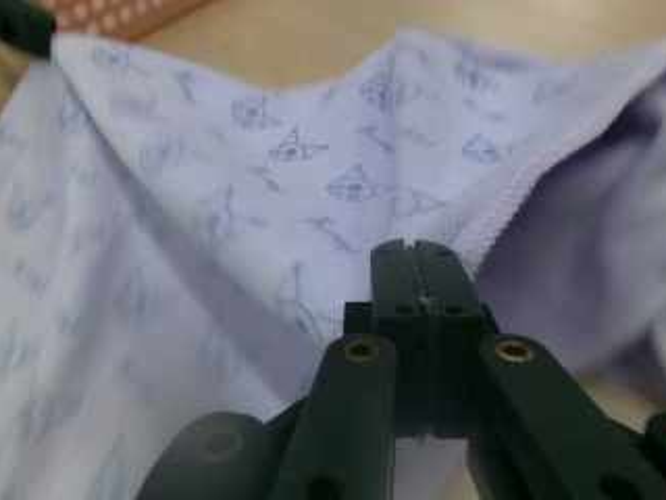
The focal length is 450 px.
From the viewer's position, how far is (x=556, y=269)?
17.9 cm

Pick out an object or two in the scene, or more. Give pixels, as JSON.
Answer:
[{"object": "stitched hem", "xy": [513, 209]}]

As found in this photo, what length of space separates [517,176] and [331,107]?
15.8 centimetres

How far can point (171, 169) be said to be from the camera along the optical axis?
20.7 cm

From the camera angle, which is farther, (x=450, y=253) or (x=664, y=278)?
(x=664, y=278)

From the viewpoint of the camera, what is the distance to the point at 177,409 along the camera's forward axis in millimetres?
186

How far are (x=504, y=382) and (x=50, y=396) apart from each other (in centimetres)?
20.4

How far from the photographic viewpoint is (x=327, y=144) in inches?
9.35

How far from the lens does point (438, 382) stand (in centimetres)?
7.8

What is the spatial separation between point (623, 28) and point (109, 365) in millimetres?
366

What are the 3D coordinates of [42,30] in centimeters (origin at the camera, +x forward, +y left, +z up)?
(26.1, 15.9, 12.1)

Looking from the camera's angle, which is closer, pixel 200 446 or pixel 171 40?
pixel 200 446

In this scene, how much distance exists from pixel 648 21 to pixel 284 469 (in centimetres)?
37.0

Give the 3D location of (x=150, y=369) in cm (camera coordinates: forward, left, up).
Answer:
(19.8, 7.7, -5.1)

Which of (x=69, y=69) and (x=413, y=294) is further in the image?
(x=69, y=69)

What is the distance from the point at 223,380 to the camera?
186 mm

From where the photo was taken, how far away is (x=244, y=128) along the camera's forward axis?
0.840ft

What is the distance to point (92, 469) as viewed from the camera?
0.185 metres
